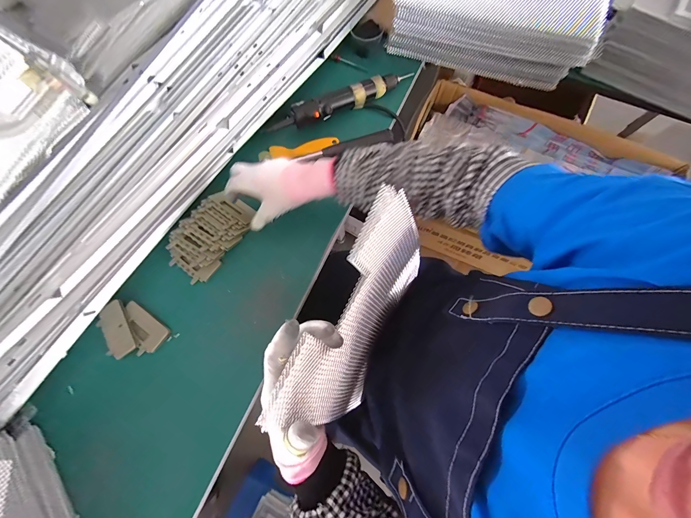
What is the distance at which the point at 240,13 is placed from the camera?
514 mm

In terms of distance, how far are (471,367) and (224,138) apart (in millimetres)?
489

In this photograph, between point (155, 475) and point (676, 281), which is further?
point (155, 475)

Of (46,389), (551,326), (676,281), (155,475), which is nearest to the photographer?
(676,281)

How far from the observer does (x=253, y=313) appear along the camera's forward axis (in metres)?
0.482

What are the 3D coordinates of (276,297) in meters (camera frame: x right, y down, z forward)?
(-0.117, 0.065, 0.497)

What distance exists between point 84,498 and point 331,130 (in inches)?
27.95

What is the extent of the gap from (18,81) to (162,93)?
305 millimetres

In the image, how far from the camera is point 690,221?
0.178m

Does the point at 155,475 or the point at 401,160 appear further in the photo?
the point at 155,475

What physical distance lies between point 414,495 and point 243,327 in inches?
13.07

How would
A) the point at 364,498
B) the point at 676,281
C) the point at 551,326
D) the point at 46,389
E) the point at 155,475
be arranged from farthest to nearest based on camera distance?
the point at 155,475
the point at 46,389
the point at 364,498
the point at 551,326
the point at 676,281

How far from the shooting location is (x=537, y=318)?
0.225m

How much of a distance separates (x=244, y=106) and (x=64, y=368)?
1.777ft

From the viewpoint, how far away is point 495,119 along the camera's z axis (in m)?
0.748

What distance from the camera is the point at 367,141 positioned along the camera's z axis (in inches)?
21.96

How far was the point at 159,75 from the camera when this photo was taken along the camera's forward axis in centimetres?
47.4

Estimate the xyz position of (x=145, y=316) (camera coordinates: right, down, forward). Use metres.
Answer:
(-0.324, 0.093, 0.474)

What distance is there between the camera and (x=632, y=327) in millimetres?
177

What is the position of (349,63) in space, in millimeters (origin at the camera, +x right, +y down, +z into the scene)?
(9, -398, 595)

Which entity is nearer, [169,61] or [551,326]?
[551,326]

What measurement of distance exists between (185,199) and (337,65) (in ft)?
1.318

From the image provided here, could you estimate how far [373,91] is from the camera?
546 mm
